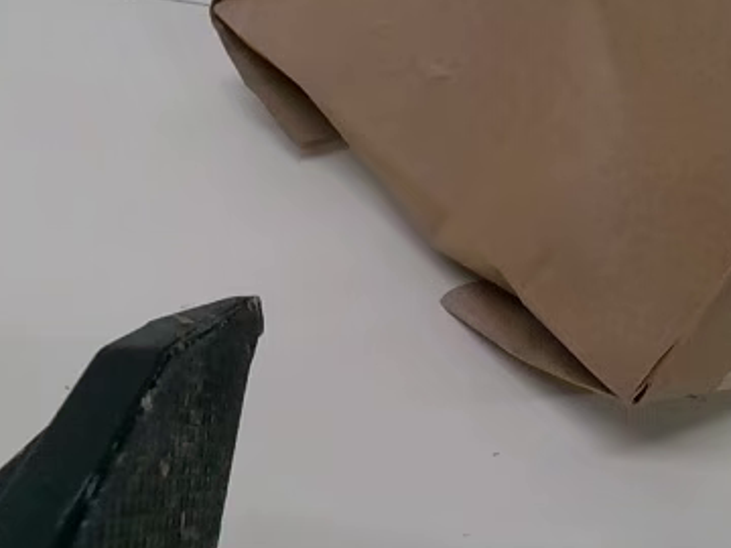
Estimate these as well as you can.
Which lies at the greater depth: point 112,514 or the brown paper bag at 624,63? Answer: brown paper bag at 624,63
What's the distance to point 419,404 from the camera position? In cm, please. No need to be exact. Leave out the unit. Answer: 18
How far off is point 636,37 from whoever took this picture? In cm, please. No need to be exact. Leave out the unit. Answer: 17
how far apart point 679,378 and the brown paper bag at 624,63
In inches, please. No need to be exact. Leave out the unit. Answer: 3
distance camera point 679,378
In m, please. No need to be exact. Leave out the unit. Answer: 0.16
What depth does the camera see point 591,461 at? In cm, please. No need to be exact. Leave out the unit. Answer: 17
